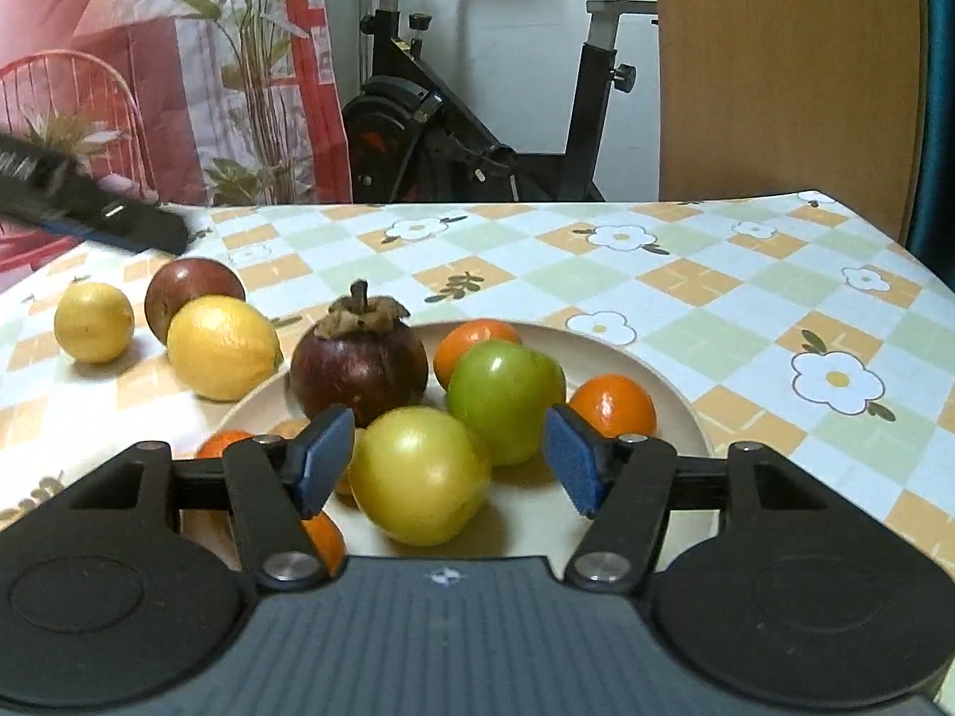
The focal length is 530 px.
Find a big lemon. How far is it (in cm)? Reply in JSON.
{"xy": [222, 346], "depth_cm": 24.5}
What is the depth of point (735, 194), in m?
0.549
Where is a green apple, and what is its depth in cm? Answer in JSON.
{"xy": [506, 396], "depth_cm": 17.3}
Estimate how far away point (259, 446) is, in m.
0.093
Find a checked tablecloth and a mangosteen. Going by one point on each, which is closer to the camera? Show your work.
Checked tablecloth: pixel (768, 284), depth ≈ 31.4 cm
Mangosteen: pixel (360, 366), depth ≈ 20.3 cm
Compare the depths: 20.3 < 31.4
Closer: mangosteen
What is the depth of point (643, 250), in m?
0.385
